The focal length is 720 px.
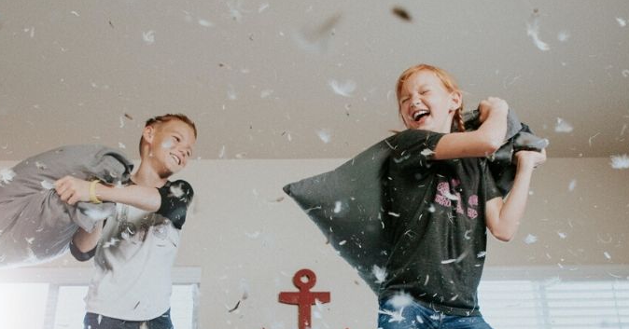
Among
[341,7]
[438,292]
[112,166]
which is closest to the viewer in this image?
[438,292]

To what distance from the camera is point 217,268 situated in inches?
83.7

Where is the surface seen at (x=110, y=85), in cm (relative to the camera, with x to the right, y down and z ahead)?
(-60, -23, 214)

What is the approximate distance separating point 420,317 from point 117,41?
48.3 inches

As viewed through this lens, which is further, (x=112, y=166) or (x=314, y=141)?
(x=314, y=141)

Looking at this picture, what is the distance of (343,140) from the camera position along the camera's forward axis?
2304 millimetres

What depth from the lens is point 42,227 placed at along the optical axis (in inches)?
62.5

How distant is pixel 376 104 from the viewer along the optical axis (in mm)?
2217

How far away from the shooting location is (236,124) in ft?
7.30

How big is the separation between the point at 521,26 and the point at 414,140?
0.81 meters

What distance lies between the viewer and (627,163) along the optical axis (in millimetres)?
2428

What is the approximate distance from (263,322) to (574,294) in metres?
0.99

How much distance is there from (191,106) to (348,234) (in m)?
0.95

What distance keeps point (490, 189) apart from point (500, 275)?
0.94 metres

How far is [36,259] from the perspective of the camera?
5.43ft

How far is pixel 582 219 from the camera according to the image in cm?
230

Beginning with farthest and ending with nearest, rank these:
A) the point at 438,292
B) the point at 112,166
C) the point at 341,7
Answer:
1. the point at 341,7
2. the point at 112,166
3. the point at 438,292

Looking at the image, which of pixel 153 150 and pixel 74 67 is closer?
pixel 153 150

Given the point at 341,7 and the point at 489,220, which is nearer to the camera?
the point at 489,220

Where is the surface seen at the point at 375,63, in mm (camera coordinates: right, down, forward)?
(180, -294, 2131)

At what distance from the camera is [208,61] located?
2.10m

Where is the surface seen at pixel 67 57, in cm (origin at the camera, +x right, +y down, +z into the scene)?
(-70, -30, 206)

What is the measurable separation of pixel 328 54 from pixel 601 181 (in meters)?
1.02
